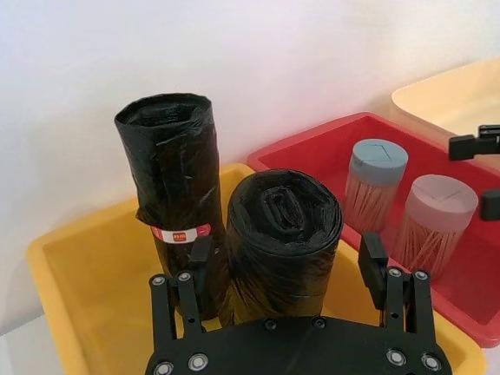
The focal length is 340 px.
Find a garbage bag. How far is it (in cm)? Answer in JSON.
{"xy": [167, 130], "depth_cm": 16.4}
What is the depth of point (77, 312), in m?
0.252
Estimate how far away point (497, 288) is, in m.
0.295
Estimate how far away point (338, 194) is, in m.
0.399
